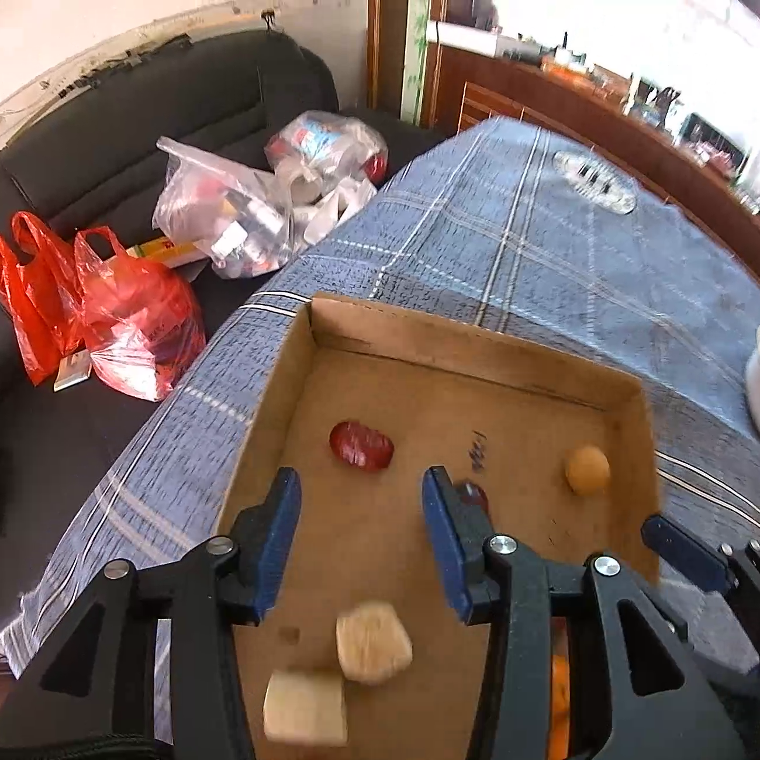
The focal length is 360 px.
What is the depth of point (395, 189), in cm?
29.2
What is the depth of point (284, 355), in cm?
16.1
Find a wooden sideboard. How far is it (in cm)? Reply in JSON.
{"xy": [467, 88], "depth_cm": 68.1}
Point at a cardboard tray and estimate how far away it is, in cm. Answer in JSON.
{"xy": [460, 397], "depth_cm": 19.1}
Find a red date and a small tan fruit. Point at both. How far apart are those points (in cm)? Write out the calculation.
Red date: at (356, 444), depth ≈ 16.2 cm
Small tan fruit: at (373, 642), depth ≈ 11.0 cm
Difference across the image ≈ 7.0 cm
Depth difference = 16.2 − 11.0 = 5.2 cm
Total distance = √(difference across the image² + depth difference²) = √(7.0² + 5.2²) = 8.7 cm
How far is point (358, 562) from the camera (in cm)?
14.9
